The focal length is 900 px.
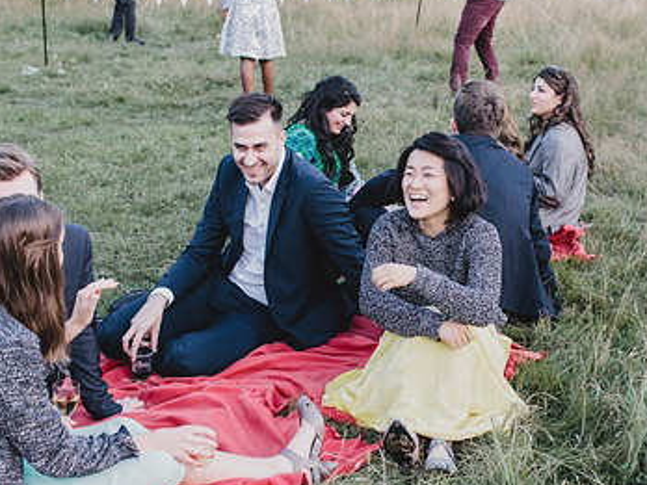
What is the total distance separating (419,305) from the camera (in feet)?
12.2

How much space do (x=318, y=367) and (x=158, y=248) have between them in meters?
1.88

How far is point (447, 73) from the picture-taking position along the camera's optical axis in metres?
10.9

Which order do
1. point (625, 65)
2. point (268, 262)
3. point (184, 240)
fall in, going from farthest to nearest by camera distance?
point (625, 65)
point (184, 240)
point (268, 262)

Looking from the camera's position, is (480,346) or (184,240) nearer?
(480,346)

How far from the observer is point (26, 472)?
272cm

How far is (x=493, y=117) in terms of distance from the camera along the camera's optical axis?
4671 millimetres

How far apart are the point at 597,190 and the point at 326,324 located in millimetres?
3165

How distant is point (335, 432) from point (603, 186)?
155 inches

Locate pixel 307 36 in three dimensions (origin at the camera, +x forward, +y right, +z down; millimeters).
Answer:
(12968, -232, -2996)

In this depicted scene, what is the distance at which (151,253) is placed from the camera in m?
5.72

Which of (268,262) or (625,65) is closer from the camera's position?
(268,262)

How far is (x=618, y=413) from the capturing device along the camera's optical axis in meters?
3.59

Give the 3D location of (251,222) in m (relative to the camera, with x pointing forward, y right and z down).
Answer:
(4.39, -0.35, -0.10)

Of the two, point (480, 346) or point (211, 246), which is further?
point (211, 246)

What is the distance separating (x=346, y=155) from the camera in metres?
5.45

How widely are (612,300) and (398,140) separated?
344cm

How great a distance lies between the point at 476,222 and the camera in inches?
147

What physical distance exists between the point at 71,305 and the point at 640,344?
2.58 m

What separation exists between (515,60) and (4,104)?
6085mm

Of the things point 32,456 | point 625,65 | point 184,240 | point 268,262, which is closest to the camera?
point 32,456

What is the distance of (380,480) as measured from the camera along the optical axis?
332cm

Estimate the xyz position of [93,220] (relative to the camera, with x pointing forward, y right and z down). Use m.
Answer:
(6.19, -1.60, -0.16)
